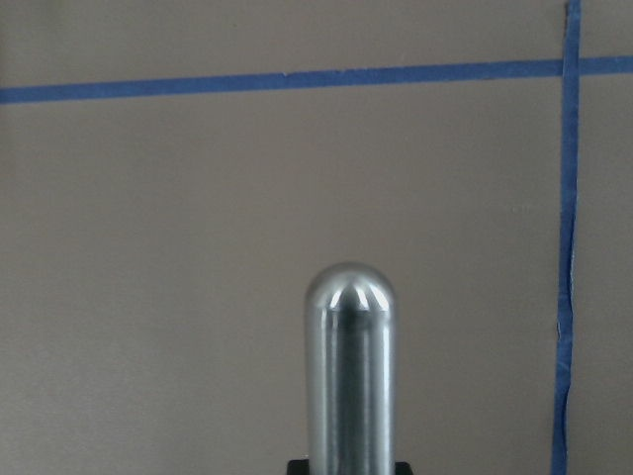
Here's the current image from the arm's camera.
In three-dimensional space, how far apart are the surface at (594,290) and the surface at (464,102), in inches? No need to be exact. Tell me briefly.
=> About 5 inches, straight-line.
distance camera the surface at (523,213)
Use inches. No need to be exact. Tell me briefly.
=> Around 11 inches.
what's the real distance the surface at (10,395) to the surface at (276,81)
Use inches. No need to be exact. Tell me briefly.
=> Roughly 11 inches.
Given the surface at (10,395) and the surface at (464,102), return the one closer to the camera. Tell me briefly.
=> The surface at (464,102), I think.
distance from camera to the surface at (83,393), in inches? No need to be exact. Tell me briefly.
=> Around 12 inches.
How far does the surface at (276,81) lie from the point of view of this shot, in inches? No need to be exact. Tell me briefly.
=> Somewhere near 11 inches.
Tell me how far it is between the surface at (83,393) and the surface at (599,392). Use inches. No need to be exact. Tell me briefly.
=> ~13 inches
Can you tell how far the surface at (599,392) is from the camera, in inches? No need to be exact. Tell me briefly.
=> Roughly 11 inches.
